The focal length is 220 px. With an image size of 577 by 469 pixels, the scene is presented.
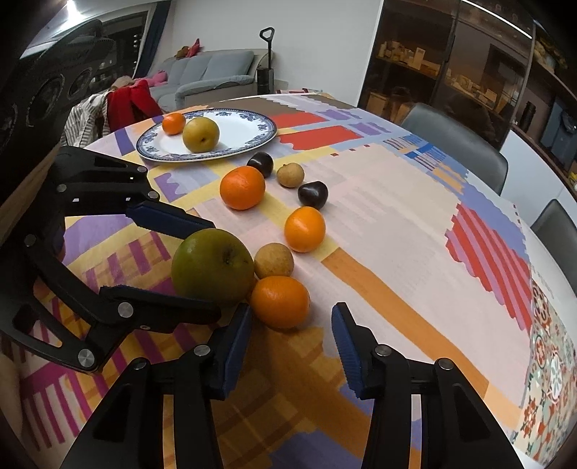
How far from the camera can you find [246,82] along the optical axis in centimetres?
160.7

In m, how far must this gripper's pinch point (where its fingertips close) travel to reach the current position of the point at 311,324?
0.019

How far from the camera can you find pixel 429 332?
0.141 m

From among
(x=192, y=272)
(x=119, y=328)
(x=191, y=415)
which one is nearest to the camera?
(x=191, y=415)

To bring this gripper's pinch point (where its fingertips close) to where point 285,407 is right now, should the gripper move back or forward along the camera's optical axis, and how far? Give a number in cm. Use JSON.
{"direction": "back", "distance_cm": 2.7}

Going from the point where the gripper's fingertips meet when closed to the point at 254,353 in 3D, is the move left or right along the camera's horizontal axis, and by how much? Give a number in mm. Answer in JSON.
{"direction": "left", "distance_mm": 23}

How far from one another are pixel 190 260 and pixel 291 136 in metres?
0.288

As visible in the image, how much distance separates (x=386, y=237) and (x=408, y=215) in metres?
0.061

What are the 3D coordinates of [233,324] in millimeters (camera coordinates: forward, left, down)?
(96, 27, 35)

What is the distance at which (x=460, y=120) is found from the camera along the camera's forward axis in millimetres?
794

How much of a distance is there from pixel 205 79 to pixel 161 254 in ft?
9.171

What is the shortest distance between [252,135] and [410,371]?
327 millimetres

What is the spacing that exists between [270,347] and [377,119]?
0.628m

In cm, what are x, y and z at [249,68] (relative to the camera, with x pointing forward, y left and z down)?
(166.2, 42.8, -180.4)

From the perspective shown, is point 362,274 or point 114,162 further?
point 362,274

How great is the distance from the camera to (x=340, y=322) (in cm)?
10.0

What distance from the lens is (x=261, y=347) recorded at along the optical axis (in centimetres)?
12.4

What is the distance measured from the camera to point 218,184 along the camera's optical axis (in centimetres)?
21.6

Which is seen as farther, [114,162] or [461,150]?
[461,150]

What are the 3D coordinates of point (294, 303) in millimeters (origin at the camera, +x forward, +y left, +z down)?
(118, -1, 30)

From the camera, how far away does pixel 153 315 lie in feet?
0.270

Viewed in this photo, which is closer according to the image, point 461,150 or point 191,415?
point 191,415

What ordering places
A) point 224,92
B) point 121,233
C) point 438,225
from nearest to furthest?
point 121,233 < point 438,225 < point 224,92

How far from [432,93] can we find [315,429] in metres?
1.398

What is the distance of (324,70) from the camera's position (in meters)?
1.357

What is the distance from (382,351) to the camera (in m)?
0.074

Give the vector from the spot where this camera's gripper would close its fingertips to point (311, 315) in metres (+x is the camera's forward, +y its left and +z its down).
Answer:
(0.012, -0.012, 0.008)
